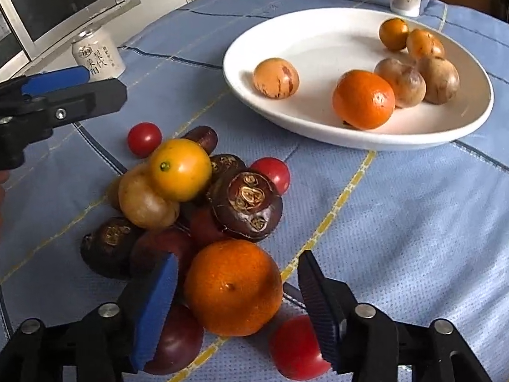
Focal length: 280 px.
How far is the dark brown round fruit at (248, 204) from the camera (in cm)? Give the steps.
Physical span ~ 3.8 cm
Edge pixels: (210, 197), (282, 212)
Span in pixels = sqrt((282 - 210)**2 + (212 - 197)**2) = 74 px
Depth = focal length * physical span / span in pixels = 280 * 3.8 / 74 = 14.4 cm
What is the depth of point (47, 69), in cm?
99.7
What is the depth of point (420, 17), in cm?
32.9
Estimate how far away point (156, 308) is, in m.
0.088
